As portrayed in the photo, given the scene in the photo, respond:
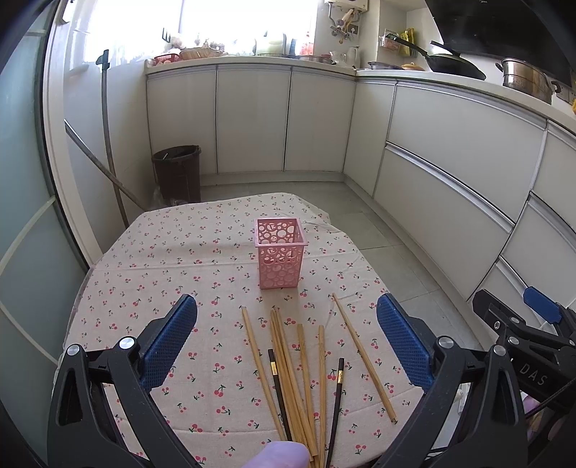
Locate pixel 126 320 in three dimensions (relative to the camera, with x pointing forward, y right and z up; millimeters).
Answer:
(282, -272, -144)

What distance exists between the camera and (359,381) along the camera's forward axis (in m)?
0.245

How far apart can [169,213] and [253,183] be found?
0.846m

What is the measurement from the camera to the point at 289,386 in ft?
0.780

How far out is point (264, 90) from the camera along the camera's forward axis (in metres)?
1.008

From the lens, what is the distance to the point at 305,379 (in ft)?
0.814

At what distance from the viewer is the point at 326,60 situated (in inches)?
42.91

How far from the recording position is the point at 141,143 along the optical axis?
0.902 m

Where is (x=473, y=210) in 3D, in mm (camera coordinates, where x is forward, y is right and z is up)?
(529, 599, 81)

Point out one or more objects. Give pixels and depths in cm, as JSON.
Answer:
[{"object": "mop handle", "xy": [108, 144], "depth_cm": 48.0}, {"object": "cherry-print tablecloth", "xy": [173, 259], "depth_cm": 41.4}, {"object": "pink perforated holder", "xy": [280, 252], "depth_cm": 33.2}, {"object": "dark waste bin", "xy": [178, 173], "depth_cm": 91.1}]

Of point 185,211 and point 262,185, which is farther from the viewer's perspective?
point 262,185

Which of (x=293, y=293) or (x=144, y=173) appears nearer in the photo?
(x=293, y=293)

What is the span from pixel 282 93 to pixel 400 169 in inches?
29.04

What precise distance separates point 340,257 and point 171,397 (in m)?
0.402

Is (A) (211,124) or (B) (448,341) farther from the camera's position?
(A) (211,124)

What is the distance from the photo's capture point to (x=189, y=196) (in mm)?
1009

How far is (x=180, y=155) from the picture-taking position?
1.052 metres

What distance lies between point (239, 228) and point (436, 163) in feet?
2.389
